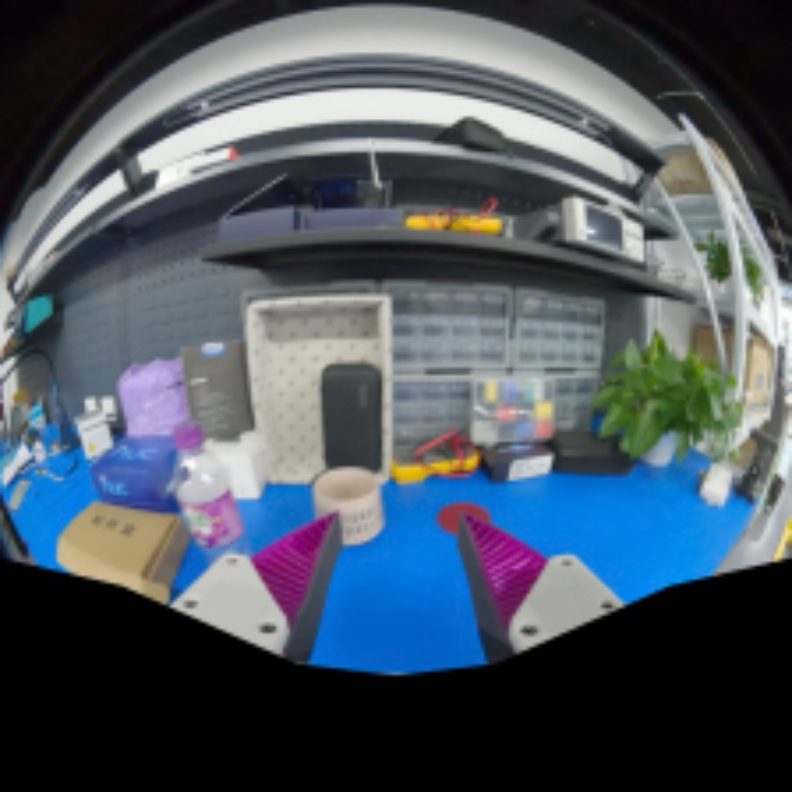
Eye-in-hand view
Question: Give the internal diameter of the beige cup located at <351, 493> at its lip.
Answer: 3.4 inches

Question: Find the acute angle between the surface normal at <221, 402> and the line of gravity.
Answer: 87 degrees

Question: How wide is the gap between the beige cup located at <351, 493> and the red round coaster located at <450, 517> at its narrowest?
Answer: 3.5 inches

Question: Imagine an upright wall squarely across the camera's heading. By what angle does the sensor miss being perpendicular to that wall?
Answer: 74 degrees

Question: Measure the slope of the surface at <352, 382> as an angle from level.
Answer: 90 degrees

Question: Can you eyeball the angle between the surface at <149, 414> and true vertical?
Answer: 7 degrees

